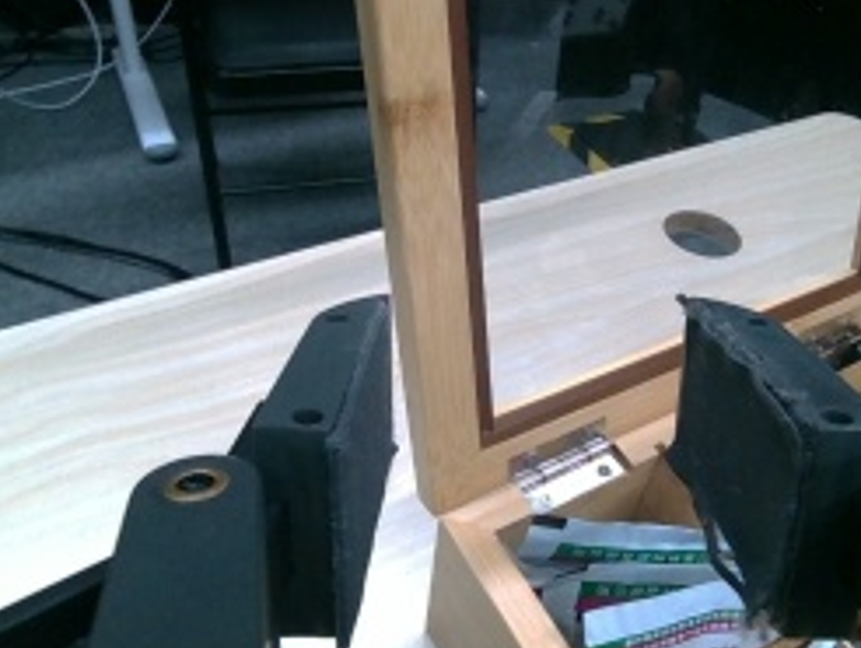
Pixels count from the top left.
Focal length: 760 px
> Which side of the image is free of the hinge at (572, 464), left or right?
Left
> Measuring sideways from the hinge, which edge of the frame, left or right, could a ruler reach in the shortest distance?
Right
